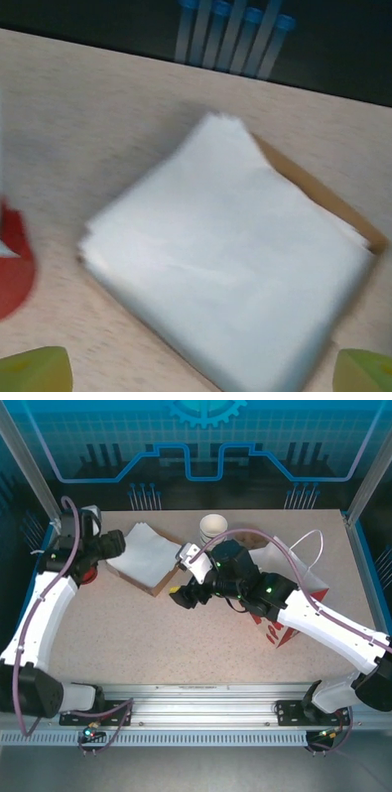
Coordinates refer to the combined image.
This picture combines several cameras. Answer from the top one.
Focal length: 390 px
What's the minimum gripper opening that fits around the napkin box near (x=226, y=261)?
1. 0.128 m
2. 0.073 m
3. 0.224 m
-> 3
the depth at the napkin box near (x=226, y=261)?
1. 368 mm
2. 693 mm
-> 1
